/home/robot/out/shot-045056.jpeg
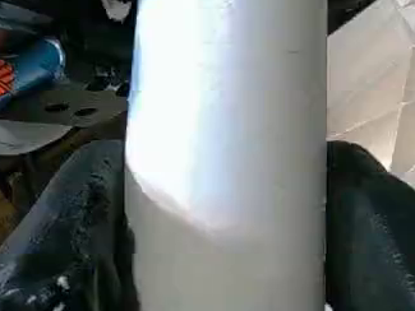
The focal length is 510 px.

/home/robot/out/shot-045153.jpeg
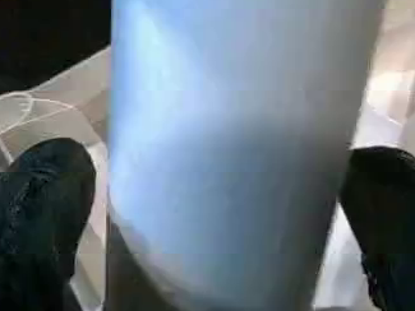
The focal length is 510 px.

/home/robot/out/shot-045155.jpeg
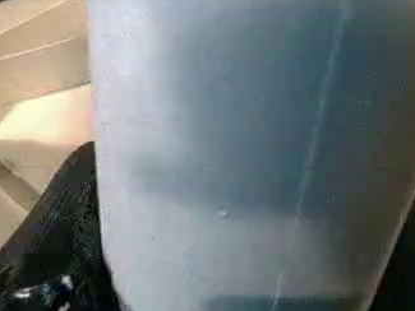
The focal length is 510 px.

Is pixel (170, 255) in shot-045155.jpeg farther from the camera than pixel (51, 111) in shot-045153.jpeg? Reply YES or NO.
NO.

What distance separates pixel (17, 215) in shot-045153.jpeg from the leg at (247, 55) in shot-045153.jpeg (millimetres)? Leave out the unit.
42

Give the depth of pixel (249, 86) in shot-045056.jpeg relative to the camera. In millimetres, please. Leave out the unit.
82

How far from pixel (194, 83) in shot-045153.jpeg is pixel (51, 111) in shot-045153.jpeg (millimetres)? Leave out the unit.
295

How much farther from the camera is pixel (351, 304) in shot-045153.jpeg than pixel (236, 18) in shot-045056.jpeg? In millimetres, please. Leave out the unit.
130

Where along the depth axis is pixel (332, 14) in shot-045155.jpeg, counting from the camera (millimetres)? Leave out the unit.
44

